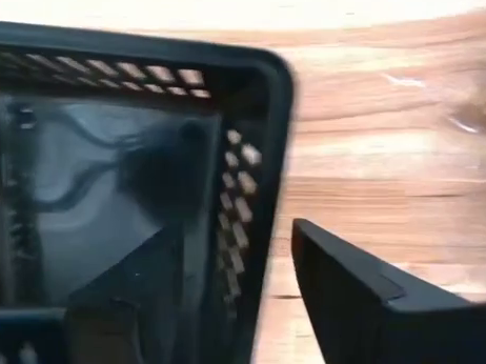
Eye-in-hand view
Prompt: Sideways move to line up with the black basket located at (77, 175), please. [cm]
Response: left by 6.4 centimeters

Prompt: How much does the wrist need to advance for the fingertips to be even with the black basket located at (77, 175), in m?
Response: 0.034 meters

